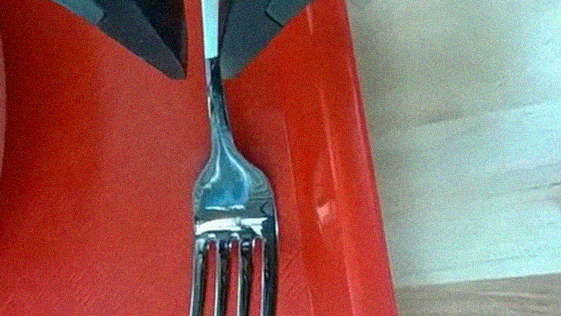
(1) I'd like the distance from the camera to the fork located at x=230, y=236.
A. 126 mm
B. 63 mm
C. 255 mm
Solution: A
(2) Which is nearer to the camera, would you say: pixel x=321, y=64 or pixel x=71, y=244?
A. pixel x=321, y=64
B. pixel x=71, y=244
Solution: A
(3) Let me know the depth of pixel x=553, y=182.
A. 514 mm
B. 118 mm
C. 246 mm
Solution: B
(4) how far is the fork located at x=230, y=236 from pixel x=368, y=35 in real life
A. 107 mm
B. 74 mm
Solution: B
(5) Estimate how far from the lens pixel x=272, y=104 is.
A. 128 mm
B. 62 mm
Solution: A
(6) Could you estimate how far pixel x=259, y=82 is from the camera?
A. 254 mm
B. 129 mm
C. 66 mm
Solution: B
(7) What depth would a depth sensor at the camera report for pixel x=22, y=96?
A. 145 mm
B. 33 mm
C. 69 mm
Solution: A
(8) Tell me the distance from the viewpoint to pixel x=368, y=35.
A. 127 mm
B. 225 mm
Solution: A
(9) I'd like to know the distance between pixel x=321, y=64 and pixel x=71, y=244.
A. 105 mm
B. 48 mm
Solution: A
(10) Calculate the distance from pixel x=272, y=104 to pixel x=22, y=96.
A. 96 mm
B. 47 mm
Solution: A
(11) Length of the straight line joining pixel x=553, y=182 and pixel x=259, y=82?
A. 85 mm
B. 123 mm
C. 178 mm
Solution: A
